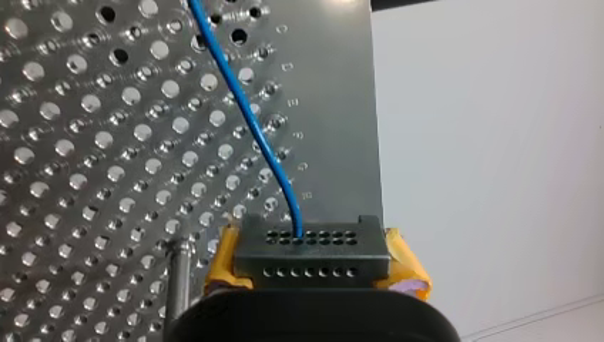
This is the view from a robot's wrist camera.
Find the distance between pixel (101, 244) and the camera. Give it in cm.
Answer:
It's roughly 25.1 cm from the lens.
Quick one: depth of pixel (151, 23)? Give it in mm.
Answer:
Estimated at 210 mm.
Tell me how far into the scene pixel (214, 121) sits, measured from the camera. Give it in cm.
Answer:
It's roughly 23.6 cm from the lens.
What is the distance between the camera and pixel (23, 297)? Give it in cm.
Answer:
About 25.3 cm from the camera.
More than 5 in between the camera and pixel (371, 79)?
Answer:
yes
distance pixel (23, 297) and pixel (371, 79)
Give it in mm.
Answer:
240 mm or so.
